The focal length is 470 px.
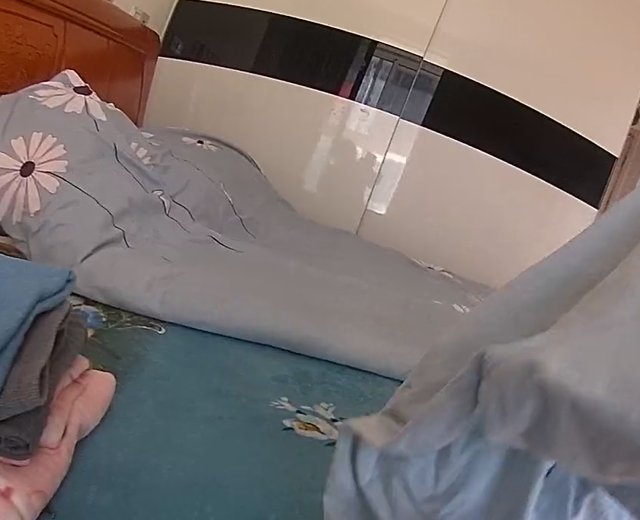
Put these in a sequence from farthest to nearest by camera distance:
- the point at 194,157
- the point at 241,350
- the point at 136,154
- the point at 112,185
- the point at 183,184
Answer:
the point at 194,157 > the point at 183,184 > the point at 136,154 > the point at 112,185 > the point at 241,350

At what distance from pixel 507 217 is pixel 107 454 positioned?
1.984 metres

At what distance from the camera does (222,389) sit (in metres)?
0.559

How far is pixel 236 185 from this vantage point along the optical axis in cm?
136.6

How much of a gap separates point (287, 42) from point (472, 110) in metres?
0.834

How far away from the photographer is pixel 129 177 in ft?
2.830

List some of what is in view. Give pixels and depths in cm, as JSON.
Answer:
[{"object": "daisy-print quilt", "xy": [168, 218], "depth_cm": 92.8}]

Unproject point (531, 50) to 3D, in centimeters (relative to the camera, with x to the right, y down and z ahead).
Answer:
(90.7, -102.5, 184.7)

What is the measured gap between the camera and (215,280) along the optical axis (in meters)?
0.761

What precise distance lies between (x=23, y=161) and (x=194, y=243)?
387 mm

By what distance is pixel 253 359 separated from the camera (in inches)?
25.98

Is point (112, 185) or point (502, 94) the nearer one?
point (112, 185)

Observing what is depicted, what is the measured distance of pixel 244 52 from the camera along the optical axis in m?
1.873

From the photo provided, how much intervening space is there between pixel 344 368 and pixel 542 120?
1755 millimetres

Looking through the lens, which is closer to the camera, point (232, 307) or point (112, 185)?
point (232, 307)

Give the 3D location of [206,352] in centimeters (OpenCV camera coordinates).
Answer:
(-16.1, 12.5, 64.0)

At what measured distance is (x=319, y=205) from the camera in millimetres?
2004

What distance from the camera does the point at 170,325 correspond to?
688 mm
